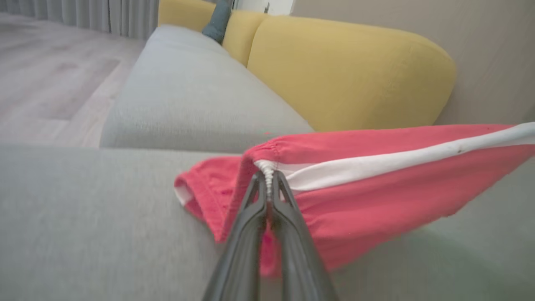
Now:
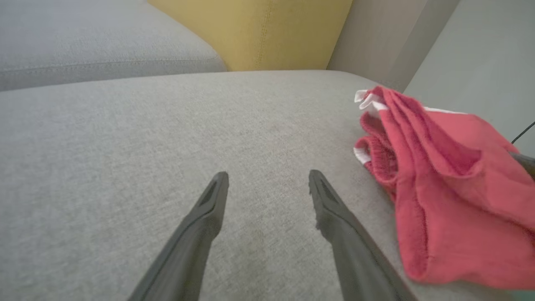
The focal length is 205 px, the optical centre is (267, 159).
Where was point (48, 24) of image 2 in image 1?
[219, 104]
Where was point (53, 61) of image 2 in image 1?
[223, 133]
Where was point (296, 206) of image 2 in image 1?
out of view
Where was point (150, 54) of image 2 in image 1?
[280, 136]
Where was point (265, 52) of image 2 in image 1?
hidden
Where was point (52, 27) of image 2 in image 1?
[222, 107]
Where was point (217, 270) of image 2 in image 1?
out of view
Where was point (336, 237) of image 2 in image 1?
on the gripper
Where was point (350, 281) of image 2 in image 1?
on the gripper
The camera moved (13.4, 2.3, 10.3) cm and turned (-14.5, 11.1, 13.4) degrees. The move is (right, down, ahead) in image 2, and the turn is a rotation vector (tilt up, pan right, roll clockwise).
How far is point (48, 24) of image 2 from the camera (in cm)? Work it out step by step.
Match in image 1: (219, 104)
Lens distortion: too large to triangulate
Estimated depth ≈ 34.0 cm
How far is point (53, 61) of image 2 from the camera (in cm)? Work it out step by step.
Match in image 1: (223, 133)
Lens distortion: too large to triangulate
Estimated depth ≈ 30.9 cm
